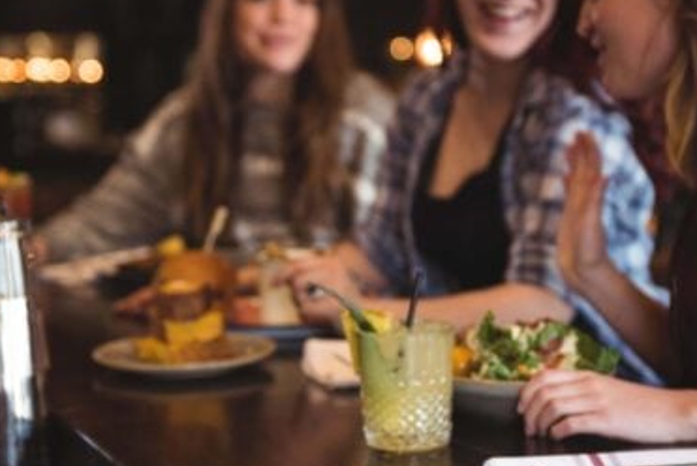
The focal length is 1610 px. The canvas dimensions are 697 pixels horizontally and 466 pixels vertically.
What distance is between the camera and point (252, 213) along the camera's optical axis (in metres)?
4.40

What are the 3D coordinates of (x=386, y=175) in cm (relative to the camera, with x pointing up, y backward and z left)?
(13, -357, -8)

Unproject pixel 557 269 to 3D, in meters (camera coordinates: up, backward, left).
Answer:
(-0.07, -2.97, -0.38)

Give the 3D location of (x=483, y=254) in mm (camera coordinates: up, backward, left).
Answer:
(-44, -3285, -273)

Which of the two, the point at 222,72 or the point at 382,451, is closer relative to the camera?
the point at 382,451

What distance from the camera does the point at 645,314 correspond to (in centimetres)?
266

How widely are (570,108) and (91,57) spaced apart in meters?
11.9

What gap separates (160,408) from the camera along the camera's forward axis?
2.41 meters

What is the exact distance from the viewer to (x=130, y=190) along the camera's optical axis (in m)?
4.59

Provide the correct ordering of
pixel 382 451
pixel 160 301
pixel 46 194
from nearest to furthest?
pixel 382 451 < pixel 160 301 < pixel 46 194

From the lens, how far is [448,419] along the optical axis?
2.10m

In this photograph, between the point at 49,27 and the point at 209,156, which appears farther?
the point at 49,27

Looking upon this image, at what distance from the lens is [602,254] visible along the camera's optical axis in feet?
8.69

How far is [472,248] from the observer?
10.8ft

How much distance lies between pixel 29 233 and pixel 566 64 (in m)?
1.23

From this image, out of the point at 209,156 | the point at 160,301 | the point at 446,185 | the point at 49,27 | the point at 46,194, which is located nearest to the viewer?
the point at 160,301

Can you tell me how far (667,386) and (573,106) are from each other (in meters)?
0.65

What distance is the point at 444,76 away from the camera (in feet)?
11.4

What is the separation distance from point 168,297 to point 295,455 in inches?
25.3

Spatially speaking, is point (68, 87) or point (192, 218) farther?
point (68, 87)

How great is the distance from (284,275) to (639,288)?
0.65m

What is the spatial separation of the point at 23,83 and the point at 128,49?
103 cm

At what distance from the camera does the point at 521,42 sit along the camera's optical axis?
320cm
